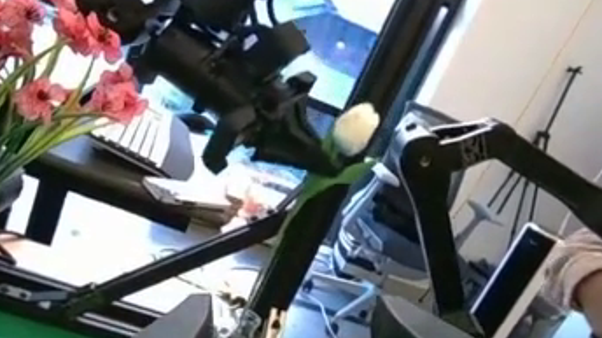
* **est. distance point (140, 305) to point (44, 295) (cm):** 13
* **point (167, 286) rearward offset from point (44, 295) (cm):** 17
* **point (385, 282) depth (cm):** 310
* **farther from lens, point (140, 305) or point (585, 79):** point (585, 79)
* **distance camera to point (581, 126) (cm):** 339
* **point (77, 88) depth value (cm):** 41
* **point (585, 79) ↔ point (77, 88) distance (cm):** 341
